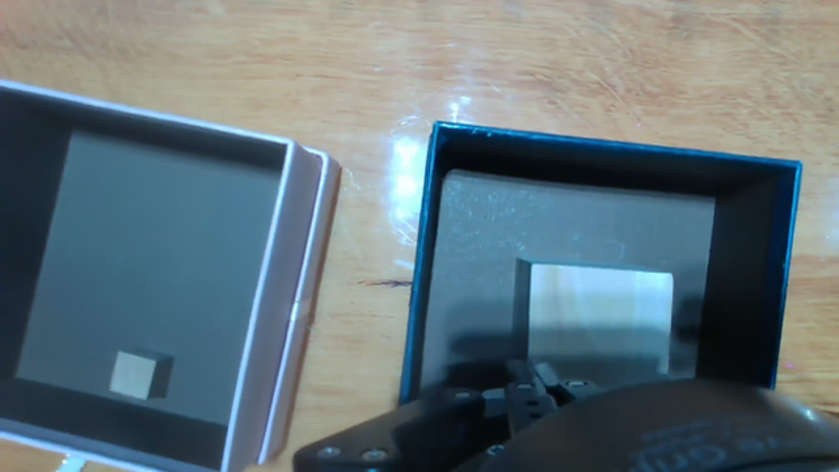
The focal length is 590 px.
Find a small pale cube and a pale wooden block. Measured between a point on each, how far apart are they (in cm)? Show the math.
Small pale cube: pixel (140, 374), depth ≈ 29.2 cm
Pale wooden block: pixel (601, 306), depth ≈ 24.3 cm
Offset across the image ≈ 21.5 cm
Depth offset = 29.2 − 24.3 = 4.9 cm
Distance = √(offset across the image² + depth offset²) = √(21.5² + 4.9²) = 22.1 cm
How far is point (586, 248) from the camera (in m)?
0.306
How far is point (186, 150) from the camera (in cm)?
31.5
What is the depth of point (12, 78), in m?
0.328
